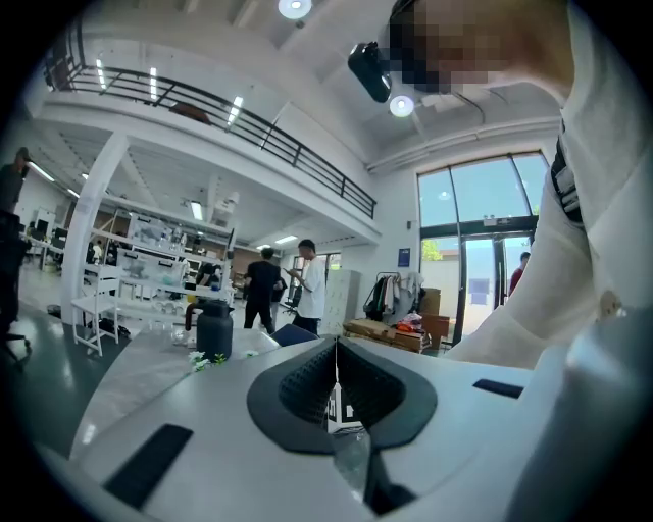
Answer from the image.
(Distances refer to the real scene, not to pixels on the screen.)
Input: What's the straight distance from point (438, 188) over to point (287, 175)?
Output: Approx. 4.02 m
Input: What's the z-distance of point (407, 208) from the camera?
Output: Approx. 3.97 m
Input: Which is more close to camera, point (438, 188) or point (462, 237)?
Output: Point (462, 237)
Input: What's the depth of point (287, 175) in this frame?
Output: Approx. 2.32 m
